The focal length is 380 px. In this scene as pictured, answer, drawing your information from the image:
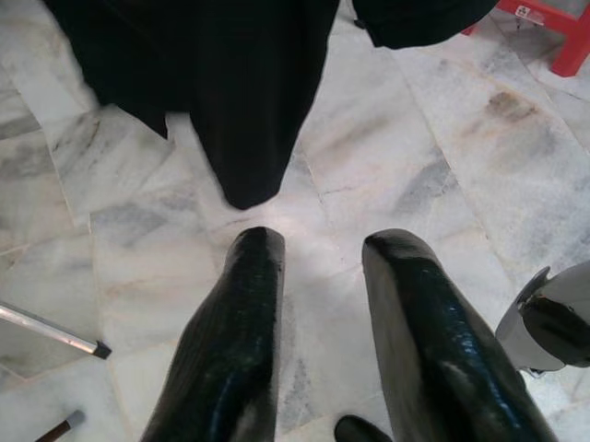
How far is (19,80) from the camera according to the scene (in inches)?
41.67

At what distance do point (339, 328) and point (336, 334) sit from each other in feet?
0.046

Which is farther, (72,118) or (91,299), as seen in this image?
(72,118)

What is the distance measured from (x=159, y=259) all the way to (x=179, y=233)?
0.236ft

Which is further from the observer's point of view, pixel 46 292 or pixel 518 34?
pixel 518 34

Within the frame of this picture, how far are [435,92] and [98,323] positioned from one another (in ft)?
3.192

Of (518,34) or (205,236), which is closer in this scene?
(205,236)

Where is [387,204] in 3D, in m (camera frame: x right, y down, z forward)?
(0.209, -0.036, 0.860)

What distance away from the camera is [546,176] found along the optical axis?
2.841 ft

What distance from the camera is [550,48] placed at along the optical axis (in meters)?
1.014

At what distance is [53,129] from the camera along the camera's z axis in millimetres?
988

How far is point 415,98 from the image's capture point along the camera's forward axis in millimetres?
960

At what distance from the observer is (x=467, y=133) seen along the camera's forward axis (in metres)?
0.922

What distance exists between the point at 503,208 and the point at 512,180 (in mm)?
81

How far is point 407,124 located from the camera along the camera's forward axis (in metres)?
0.933

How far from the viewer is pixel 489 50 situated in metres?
1.017

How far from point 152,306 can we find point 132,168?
13.79 inches

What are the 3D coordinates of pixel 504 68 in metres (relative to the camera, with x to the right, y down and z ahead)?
(0.556, -0.406, 0.993)

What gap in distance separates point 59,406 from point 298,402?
0.474 metres

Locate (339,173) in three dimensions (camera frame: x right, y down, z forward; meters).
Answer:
(0.102, -0.111, 0.887)

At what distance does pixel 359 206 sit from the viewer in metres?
0.859
